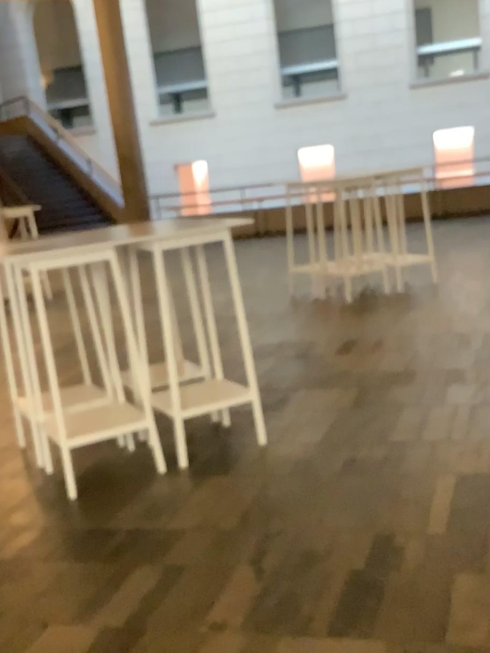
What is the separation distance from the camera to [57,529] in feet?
12.3

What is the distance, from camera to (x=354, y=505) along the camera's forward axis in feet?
11.8

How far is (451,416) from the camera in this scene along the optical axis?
4510 mm

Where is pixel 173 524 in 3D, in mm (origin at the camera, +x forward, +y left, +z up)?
(3640, 301, -843)

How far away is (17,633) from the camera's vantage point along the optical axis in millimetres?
2888

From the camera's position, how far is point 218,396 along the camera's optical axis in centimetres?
457

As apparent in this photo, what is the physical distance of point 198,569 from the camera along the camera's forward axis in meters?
3.21

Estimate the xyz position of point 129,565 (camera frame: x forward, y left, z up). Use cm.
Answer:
(331, 44, -92)

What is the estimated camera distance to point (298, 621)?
109 inches

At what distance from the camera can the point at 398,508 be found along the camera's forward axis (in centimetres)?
350

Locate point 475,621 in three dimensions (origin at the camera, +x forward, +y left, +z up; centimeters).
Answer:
(261, -71, -91)

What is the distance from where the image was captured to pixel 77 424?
14.6 feet
